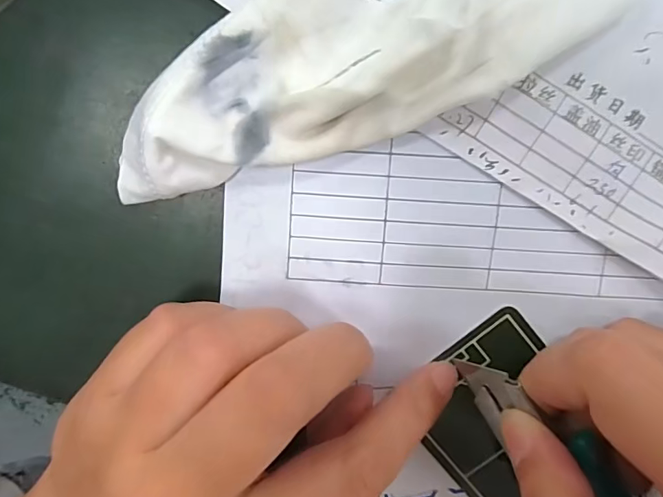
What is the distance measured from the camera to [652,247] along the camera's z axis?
14.4 cm

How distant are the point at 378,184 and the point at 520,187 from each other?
4.4 cm

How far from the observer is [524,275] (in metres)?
0.151

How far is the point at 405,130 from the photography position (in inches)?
5.26

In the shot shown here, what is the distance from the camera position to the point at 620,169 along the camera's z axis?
0.142 m

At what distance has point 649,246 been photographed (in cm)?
14.4

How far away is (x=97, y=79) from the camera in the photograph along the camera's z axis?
0.453 feet

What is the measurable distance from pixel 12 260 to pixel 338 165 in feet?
0.365

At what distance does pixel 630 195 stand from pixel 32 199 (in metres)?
0.189

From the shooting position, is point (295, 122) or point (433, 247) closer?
point (295, 122)

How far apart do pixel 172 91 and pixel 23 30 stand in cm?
5.2

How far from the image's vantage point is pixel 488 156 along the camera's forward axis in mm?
140

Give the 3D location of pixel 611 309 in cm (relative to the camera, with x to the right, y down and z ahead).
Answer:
(9.3, 2.0, 15.6)

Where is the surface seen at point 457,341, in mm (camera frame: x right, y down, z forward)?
(42, 31, 156)

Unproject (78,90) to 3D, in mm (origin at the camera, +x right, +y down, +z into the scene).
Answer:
(-81, -51, 137)

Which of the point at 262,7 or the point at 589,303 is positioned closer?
the point at 262,7

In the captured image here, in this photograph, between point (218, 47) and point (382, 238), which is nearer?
point (218, 47)

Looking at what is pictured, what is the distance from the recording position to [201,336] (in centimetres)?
10.8

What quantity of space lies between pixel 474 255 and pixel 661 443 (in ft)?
0.213

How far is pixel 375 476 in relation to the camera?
0.123m

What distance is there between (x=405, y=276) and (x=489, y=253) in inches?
1.10
